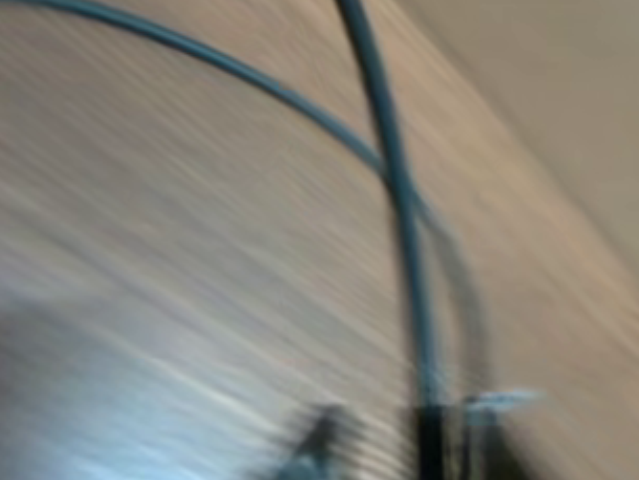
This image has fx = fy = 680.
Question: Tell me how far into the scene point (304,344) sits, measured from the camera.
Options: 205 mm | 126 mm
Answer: 205 mm

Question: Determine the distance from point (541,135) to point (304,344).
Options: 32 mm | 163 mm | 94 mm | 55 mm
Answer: 163 mm

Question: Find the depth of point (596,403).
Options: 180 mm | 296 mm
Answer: 296 mm

